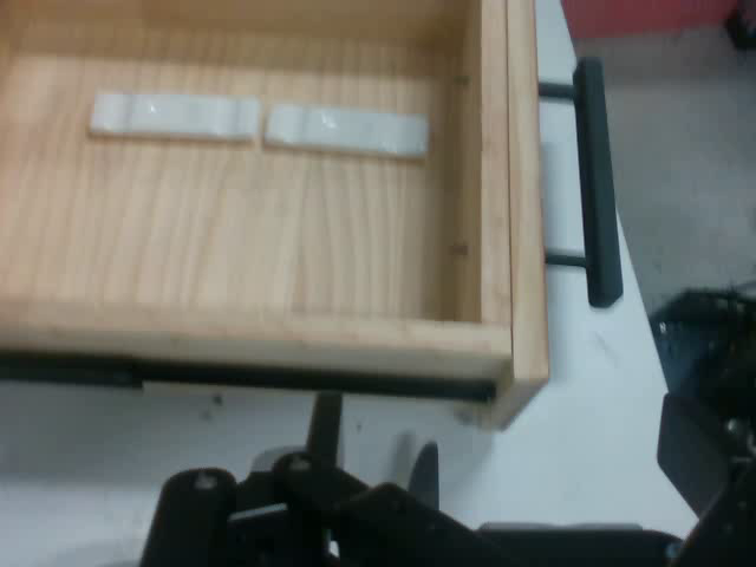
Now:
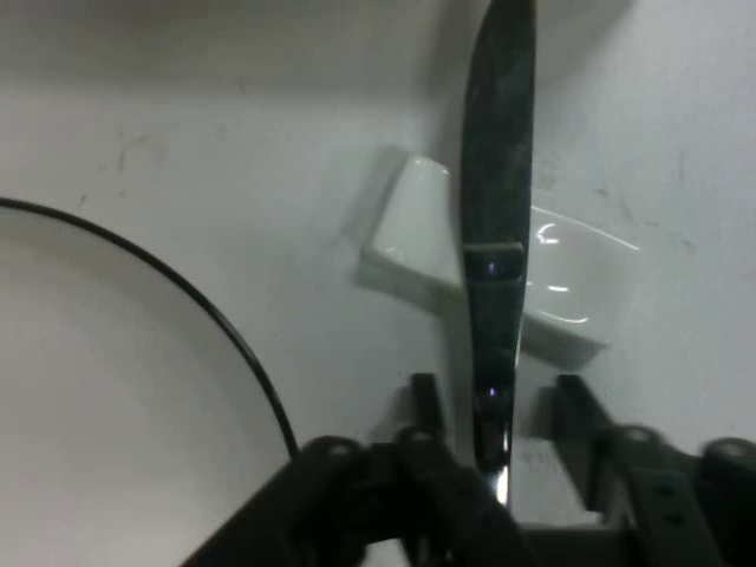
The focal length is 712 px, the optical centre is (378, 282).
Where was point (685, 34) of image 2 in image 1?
[531, 463]
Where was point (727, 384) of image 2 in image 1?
out of view
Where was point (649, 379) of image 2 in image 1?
out of view
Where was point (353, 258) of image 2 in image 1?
out of view
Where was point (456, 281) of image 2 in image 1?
out of view
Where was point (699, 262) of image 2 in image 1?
out of view
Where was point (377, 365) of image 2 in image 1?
out of view
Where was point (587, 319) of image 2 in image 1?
out of view
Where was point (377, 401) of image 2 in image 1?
out of view
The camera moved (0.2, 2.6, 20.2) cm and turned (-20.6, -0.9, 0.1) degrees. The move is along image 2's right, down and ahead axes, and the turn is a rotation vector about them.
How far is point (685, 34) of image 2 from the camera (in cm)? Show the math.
Match in image 1: (531, 463)
Lens distortion: small
With the camera's turn undone = (531, 463) rotated by (20.6, 0.9, -0.1) degrees = (539, 203)
Parallax in y = 203 - 34 = 169 px
Pixels from centre = 203 - 282 = -79 px
Depth = (focal length * move down - pixels from centre * move ahead) / parallax = (712 * 2.6 - (-79) * 20.2) / 169 = (1851.2 - (-1595.8)) / 169 = 3447 / 169 = 20.4 cm
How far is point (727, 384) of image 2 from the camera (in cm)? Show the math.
Match in image 1: out of view, so can't triangulate
Estimated depth ≈ 20.0 cm
